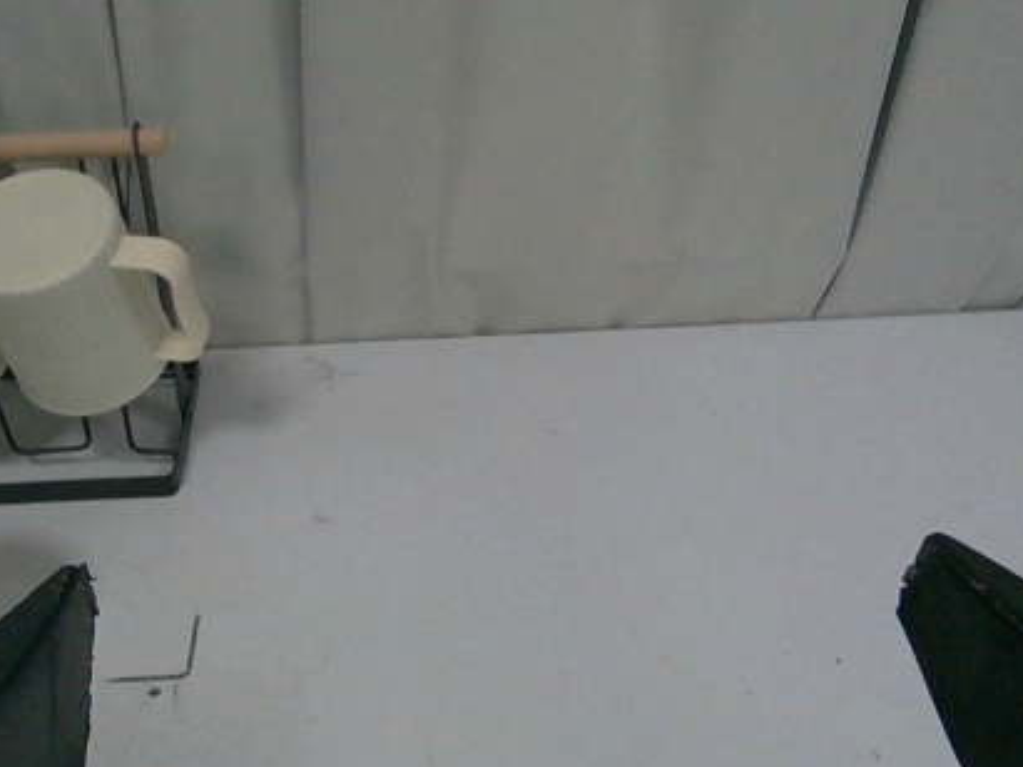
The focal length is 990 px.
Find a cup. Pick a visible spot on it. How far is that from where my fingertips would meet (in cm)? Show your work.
Where the fingertips would meet: at (458, 571), depth: about 10.0 cm
Cup: at (56, 275), depth: about 41.9 cm
Forward = object depth - fingertip depth = 41.9 - 10.0 = 31.9 cm
Right of the fingertips: about -14.5 cm
Down from the fingertips: about -5.3 cm
Straight-line distance = sqrt(forward^2 + right^2 + down^2) = sqrt(31.9^2 + (-14.5)^2 + (-5.3)^2) = 35.4 cm
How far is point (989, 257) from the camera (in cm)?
62.7
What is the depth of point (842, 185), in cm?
58.5
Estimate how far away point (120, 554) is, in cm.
48.6
